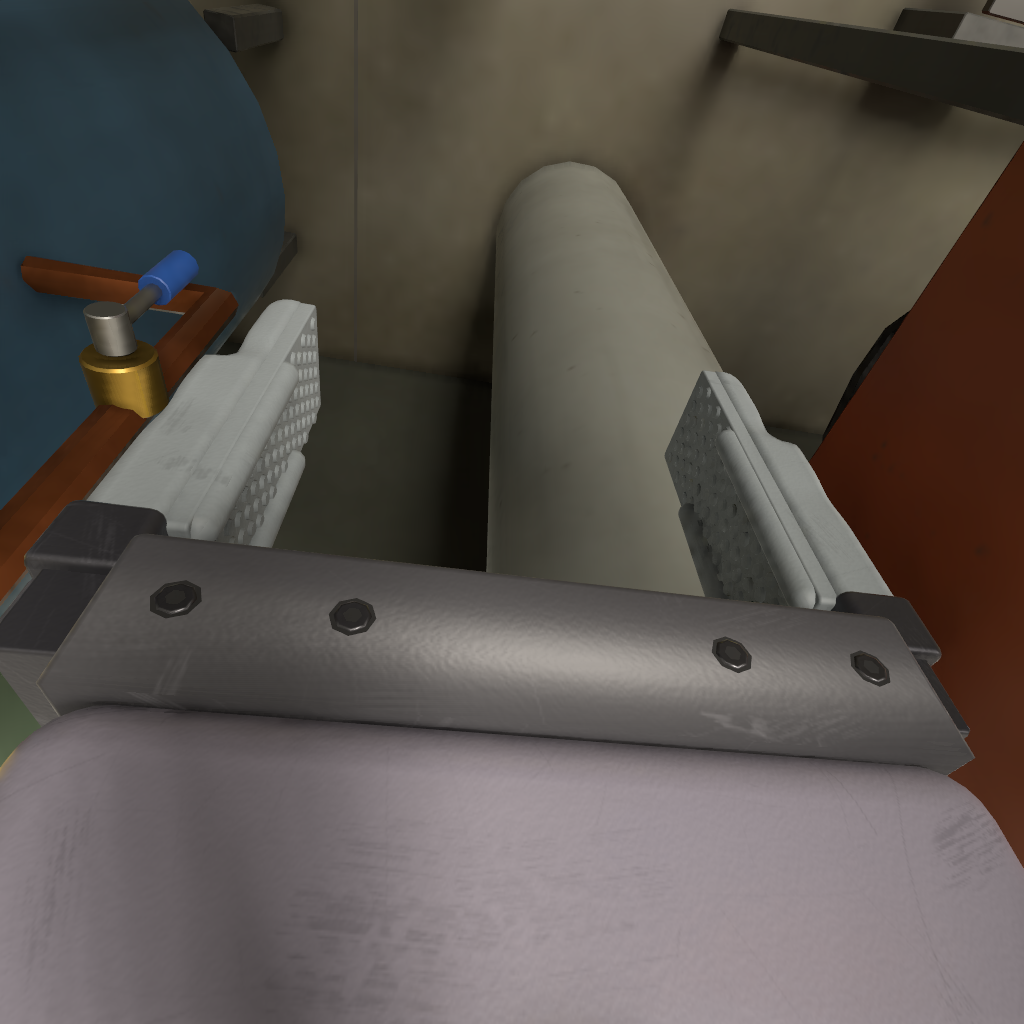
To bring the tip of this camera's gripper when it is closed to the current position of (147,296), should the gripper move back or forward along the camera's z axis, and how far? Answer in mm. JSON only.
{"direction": "forward", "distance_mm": 206}

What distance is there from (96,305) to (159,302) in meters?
0.056

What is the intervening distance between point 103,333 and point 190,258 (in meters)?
0.108

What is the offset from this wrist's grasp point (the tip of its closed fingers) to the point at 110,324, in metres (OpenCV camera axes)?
(-0.220, -0.071, 0.168)

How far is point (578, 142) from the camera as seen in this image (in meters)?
1.212

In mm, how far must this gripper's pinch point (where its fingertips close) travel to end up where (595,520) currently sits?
303

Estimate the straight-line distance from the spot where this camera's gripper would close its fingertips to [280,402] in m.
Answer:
0.061

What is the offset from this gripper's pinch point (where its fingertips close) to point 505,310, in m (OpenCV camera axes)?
(-0.009, -0.270, 0.716)

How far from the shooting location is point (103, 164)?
0.546 metres

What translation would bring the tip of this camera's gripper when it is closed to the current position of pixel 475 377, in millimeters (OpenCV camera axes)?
(-99, -336, 1434)

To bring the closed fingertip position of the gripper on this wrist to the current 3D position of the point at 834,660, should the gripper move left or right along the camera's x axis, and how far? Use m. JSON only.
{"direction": "right", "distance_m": 0.040}

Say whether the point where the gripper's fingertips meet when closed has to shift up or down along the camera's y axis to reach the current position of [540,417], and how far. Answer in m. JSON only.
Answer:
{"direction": "up", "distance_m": 0.063}

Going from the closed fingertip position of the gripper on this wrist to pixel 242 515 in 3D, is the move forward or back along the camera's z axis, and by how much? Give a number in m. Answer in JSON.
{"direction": "back", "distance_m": 0.050}

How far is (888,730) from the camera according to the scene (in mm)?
63

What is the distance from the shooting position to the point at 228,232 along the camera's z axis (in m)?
0.768

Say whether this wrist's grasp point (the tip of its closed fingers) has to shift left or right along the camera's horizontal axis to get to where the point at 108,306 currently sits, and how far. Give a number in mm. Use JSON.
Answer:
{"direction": "left", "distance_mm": 225}

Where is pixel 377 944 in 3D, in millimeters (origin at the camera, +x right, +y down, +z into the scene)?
(-10, 31, 41)

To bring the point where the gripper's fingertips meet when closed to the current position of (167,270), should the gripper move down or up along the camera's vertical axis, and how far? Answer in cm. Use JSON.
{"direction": "up", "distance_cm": 12.4}

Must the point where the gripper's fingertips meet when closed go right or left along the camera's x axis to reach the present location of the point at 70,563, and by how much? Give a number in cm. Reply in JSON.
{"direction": "left", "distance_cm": 5.3}
